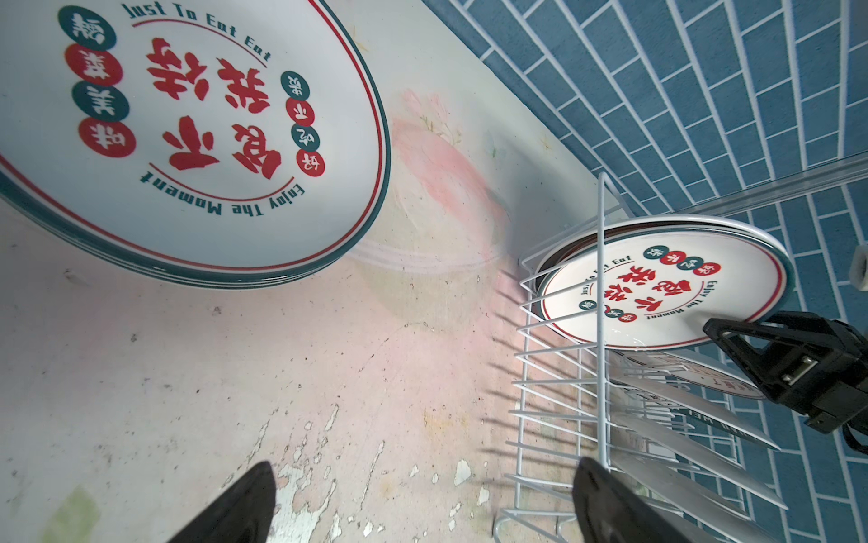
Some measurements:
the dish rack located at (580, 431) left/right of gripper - Right.
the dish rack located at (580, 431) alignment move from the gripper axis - 21.6 cm to the right, 24.6 cm down.
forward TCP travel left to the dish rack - 22.6 cm.
